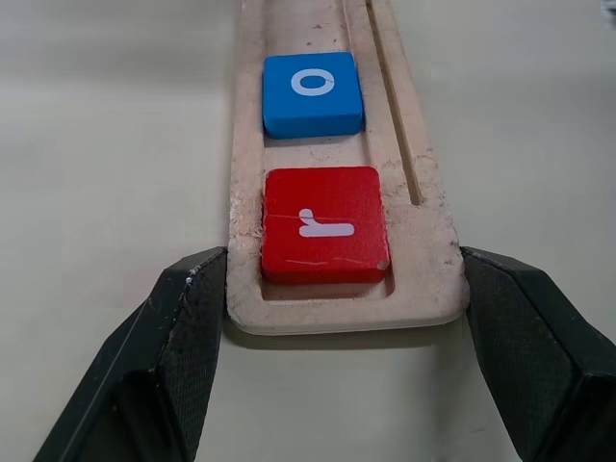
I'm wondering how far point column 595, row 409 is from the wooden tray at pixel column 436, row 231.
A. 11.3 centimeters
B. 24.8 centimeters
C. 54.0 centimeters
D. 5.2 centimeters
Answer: D
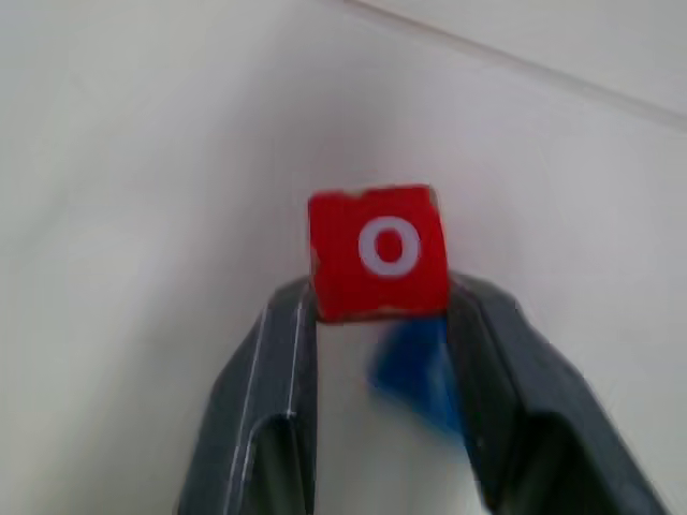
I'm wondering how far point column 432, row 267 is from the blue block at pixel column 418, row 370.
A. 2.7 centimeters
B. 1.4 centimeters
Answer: A
